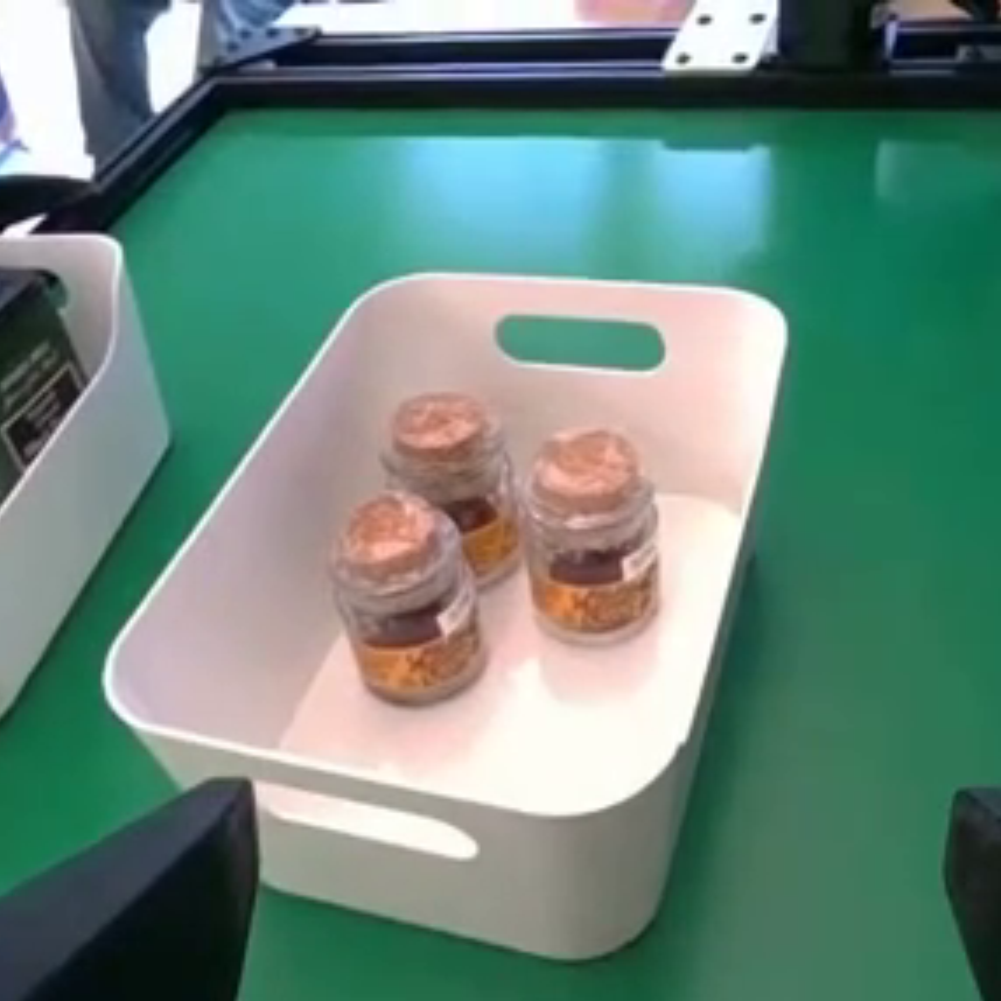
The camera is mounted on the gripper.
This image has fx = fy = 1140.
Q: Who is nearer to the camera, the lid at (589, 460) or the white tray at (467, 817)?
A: white tray
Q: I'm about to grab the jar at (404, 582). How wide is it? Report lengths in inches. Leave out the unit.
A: 1.5
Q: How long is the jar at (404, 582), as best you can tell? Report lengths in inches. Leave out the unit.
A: 2.5
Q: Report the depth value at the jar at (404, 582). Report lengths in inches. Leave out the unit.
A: 12.6
